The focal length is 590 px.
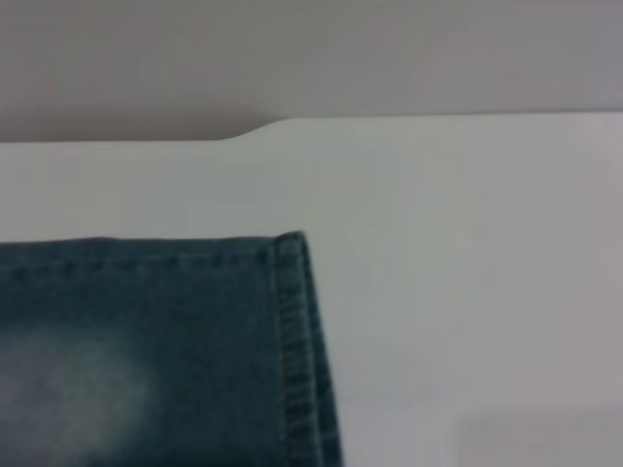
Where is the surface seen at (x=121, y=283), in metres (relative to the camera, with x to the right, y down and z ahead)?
(-0.117, 0.029, 0.353)

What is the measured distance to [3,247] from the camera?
36.3 centimetres

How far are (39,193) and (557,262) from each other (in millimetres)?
341

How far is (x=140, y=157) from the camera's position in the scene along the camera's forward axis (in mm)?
428

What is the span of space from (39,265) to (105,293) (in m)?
0.046

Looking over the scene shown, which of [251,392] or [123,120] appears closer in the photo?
[251,392]

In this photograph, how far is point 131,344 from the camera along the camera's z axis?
0.328 meters

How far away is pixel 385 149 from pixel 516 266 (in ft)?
0.421

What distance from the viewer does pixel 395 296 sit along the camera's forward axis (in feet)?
1.140

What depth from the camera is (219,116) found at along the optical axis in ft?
1.454

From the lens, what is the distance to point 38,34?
38.3 cm

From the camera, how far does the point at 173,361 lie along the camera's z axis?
12.62 inches

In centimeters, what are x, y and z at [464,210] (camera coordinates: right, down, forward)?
(9.7, -1.6, 39.0)

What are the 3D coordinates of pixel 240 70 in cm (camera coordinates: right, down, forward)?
(-5.3, -11.4, 40.9)

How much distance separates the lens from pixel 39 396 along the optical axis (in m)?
0.310

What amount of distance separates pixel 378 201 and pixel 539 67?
14.6 cm

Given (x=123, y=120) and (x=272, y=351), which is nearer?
(x=272, y=351)

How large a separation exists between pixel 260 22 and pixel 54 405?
255 mm

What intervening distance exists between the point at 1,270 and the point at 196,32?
190mm

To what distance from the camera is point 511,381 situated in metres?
0.311
